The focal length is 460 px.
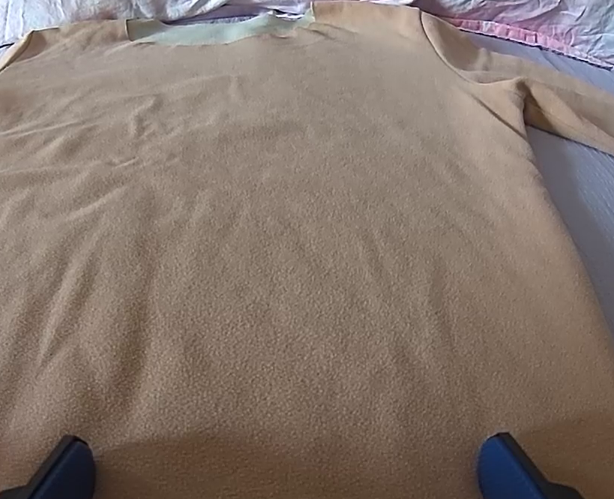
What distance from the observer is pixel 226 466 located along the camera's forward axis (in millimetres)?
104

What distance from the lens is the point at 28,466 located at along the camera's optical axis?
0.098 meters

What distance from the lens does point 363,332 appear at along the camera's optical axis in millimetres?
136

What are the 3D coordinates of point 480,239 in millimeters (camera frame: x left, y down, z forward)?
(-66, -5, 167)

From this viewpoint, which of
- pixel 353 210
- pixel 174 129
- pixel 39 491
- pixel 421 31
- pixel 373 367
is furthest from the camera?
pixel 421 31

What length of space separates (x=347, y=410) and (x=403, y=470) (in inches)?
0.88

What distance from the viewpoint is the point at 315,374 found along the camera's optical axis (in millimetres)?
125

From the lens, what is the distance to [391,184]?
0.192 m

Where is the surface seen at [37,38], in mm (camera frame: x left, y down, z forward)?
(254, -216, 359)

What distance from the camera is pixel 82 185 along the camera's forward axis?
191 mm

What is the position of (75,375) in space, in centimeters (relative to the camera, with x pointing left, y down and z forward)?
(6.9, 3.6, 12.1)

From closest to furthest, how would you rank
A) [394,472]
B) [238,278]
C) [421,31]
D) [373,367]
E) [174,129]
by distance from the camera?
[394,472] → [373,367] → [238,278] → [174,129] → [421,31]

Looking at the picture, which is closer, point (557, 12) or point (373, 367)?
point (373, 367)

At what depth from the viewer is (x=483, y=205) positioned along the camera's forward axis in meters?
0.184

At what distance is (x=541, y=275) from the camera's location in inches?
6.02

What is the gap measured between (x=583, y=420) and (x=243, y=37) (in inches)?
13.74

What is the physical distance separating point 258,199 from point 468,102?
151 millimetres

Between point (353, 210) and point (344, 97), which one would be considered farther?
point (344, 97)

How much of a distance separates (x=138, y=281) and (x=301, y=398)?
0.231 feet

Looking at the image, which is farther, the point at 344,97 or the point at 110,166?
the point at 344,97

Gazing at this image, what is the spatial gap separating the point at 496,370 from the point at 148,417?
0.101m

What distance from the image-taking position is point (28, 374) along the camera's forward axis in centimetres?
12.0

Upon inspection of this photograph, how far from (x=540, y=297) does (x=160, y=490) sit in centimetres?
13.4
